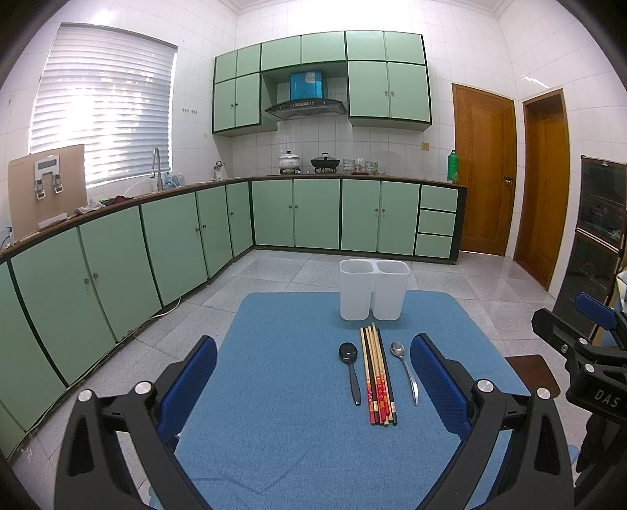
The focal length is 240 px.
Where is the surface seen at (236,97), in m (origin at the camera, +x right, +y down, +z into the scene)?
(-0.830, -1.832, 2.033)

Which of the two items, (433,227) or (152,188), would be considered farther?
(433,227)

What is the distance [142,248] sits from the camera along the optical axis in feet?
3.781

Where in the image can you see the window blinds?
[104, 122]

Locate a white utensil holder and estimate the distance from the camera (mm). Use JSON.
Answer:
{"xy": [374, 288], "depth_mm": 502}

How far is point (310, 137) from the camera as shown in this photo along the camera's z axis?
2465mm

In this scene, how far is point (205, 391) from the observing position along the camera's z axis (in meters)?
0.336

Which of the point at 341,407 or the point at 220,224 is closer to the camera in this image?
the point at 341,407

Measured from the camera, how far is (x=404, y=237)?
83.95 inches

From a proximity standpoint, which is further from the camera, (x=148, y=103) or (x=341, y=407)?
(x=148, y=103)

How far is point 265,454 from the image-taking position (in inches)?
9.52

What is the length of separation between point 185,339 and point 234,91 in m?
2.468

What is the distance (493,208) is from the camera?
2.198 metres

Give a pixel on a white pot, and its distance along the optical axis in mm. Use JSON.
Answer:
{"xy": [289, 161], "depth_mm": 2319}

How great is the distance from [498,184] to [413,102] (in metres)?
1.414

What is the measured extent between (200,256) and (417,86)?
241.5cm

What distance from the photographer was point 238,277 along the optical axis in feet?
6.345

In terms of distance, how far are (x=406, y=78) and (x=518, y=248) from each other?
229.6 centimetres

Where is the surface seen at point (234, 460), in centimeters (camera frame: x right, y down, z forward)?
(-10.3, 25.4, 22.6)

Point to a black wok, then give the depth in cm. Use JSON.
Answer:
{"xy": [325, 161], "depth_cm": 223.0}

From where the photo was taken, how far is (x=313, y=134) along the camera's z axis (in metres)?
2.442
